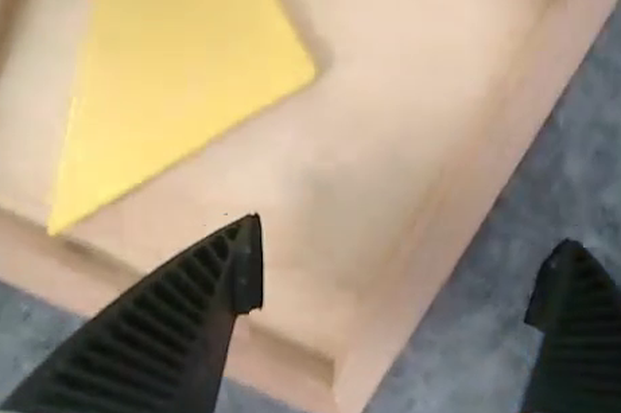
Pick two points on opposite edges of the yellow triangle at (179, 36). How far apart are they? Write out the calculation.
Physical size ≈ 4.7 cm
Opposite edges: (90, 22), (311, 59)
Size in the image = sqrt((311 - 90)^2 + (59 - 22)^2) = 224 px
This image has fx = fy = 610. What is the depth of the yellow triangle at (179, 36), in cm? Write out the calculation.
Depth = focal length * physical size / size in the image = 610 * 4.7 / 224 = 12.8 cm
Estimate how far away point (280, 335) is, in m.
0.148
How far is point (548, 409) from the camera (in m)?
0.081
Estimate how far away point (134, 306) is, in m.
0.095
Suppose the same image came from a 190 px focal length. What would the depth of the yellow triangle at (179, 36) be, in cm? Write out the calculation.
Depth = focal length * physical size / size in the image = 190 * 4.7 / 224 = 4.0 cm
